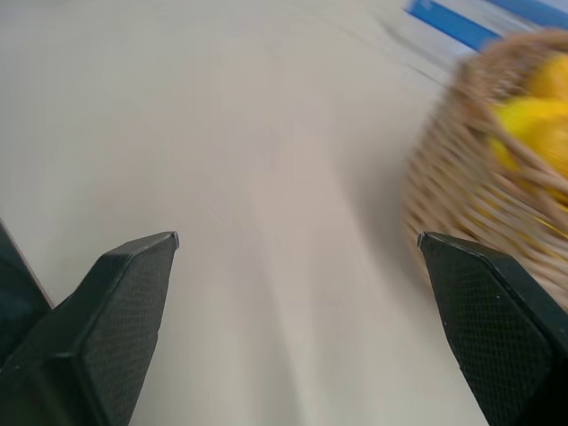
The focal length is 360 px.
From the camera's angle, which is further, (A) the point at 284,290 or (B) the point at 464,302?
(A) the point at 284,290

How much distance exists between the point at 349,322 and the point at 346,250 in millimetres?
49

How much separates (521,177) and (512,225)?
0.89 inches

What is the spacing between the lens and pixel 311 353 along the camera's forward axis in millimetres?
187

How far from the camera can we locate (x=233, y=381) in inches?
6.78

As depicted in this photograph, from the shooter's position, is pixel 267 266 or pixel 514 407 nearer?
pixel 514 407

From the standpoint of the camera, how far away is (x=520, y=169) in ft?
0.47

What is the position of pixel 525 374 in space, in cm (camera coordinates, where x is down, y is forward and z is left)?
(2.8, 6.1, -4.2)

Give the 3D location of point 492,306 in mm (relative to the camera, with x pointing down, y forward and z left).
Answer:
(18, 69, -41)

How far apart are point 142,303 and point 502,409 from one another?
0.07 meters

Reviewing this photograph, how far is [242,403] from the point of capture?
0.17m

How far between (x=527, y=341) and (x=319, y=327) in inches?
5.66

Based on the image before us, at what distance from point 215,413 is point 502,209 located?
15.9 cm

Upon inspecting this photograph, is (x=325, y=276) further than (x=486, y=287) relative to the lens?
Yes

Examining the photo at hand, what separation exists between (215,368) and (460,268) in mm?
136

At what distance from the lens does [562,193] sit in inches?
5.36

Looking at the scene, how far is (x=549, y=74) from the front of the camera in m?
0.22

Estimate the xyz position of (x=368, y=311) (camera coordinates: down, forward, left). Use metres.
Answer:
(0.057, 0.205, -0.049)

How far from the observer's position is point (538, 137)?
177mm

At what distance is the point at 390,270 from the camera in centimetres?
22.3

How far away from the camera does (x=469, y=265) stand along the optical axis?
0.08 metres
